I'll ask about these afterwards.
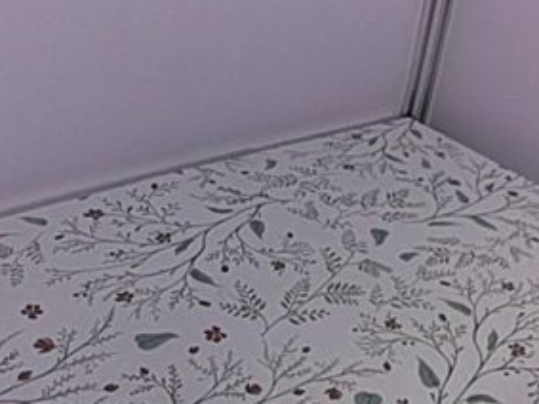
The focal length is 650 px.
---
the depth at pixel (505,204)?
About 71.2 centimetres.
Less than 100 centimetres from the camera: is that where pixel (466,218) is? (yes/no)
Yes.
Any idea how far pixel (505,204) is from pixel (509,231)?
About 6.2 centimetres.
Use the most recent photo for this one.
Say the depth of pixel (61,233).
About 56.7 centimetres.
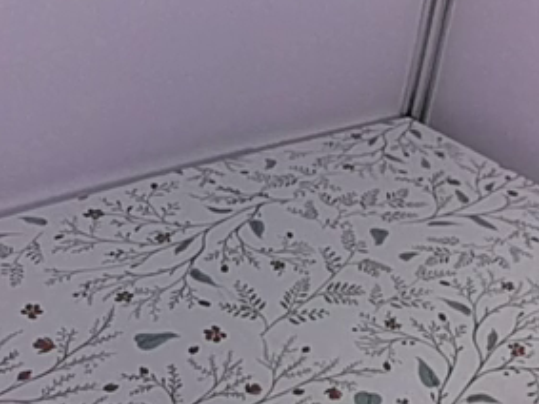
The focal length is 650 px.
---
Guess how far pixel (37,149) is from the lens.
About 60.2 centimetres.
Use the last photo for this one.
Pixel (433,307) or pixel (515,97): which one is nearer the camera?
Pixel (433,307).
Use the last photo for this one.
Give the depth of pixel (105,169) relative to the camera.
About 65.9 centimetres.
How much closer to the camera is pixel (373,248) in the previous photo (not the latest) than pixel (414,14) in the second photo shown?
26.5 centimetres.
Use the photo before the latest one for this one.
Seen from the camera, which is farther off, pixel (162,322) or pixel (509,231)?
Pixel (509,231).
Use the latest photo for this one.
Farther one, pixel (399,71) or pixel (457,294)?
Pixel (399,71).
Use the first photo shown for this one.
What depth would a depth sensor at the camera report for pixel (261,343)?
About 47.3 centimetres.
